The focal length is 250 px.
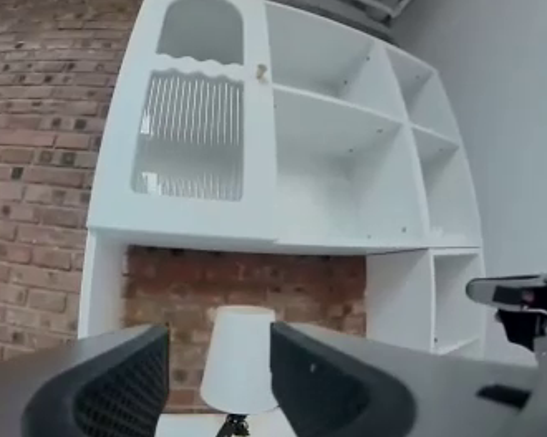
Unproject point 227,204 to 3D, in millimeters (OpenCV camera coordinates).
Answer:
(-72, -22, 390)

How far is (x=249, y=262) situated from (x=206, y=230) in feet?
1.22

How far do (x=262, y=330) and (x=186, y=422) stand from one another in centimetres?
37.0

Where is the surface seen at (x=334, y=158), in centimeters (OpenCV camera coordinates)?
(20.5, -19.8, 82.4)

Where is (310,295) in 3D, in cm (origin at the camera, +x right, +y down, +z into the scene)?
(11.9, 23.9, 77.9)

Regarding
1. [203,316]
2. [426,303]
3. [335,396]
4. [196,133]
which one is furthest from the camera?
[203,316]

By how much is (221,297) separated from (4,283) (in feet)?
2.06

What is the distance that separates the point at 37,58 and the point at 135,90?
2.351 feet

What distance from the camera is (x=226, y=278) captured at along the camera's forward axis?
68.8 centimetres

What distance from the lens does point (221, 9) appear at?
1.546 ft

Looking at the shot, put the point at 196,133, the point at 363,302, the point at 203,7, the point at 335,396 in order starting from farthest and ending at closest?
the point at 363,302 → the point at 203,7 → the point at 196,133 → the point at 335,396

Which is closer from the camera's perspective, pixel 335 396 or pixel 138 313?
pixel 335 396

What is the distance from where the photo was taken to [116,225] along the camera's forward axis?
31.9 cm

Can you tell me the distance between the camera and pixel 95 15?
2.141ft

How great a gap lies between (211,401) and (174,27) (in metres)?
0.76

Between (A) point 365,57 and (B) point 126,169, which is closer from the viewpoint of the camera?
(B) point 126,169

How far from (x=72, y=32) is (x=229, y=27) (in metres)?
0.74

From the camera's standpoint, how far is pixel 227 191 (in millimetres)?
396

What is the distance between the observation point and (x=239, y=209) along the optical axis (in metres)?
0.40

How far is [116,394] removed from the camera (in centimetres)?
6.6

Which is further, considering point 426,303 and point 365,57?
point 365,57

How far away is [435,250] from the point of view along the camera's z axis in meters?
0.59

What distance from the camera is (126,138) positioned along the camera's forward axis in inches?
13.55
